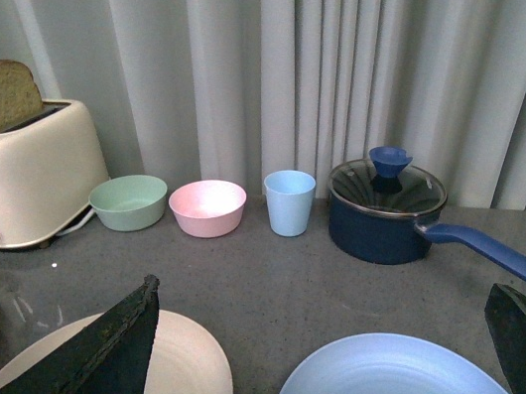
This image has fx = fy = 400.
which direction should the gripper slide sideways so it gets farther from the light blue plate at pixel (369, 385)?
left
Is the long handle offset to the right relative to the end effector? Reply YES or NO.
YES
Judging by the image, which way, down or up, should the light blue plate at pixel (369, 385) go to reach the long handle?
up
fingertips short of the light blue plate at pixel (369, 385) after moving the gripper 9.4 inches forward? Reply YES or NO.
NO
